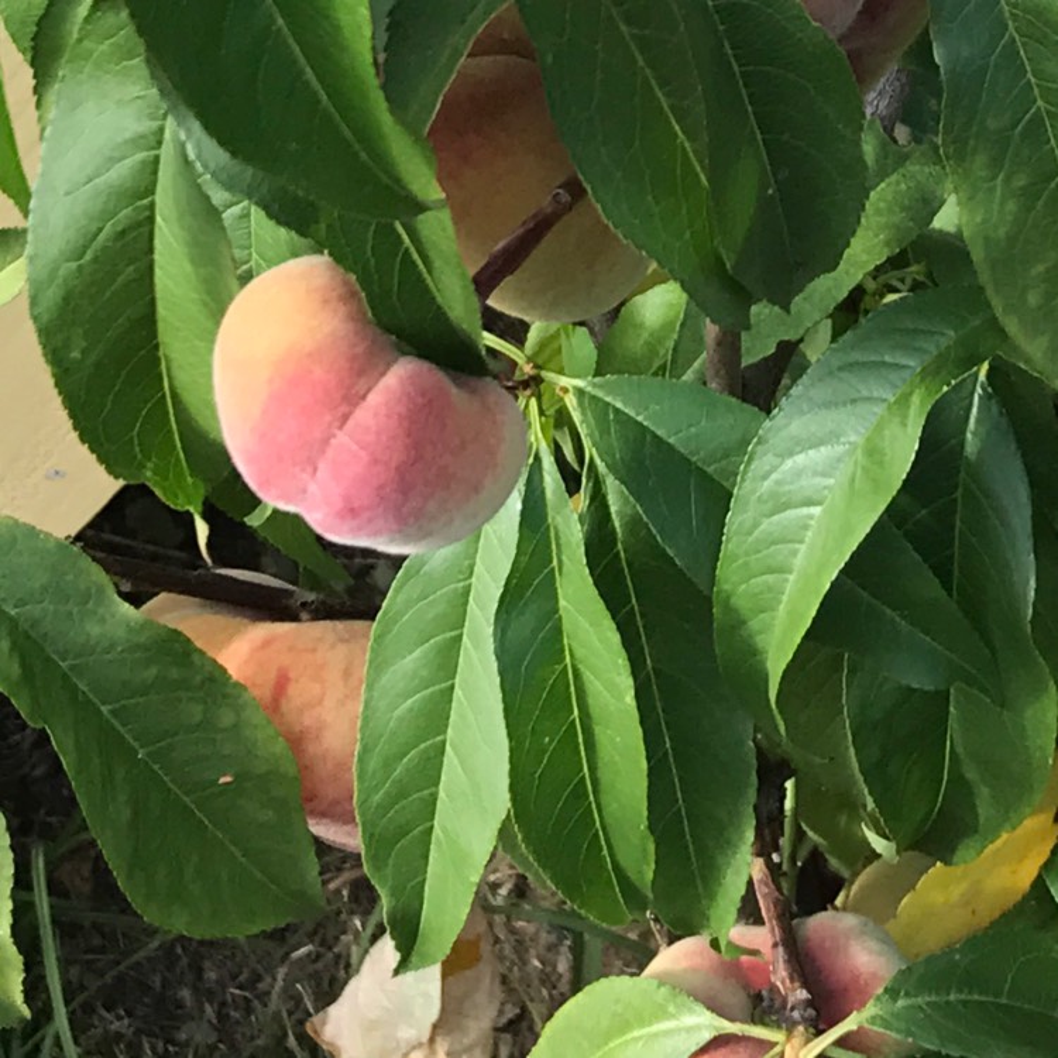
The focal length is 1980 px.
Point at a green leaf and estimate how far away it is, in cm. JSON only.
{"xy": [572, 714], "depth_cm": 40.7}
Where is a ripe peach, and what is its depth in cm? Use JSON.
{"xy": [357, 419], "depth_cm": 32.1}
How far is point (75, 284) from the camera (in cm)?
34.4
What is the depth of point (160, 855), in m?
0.417
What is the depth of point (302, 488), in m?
0.328
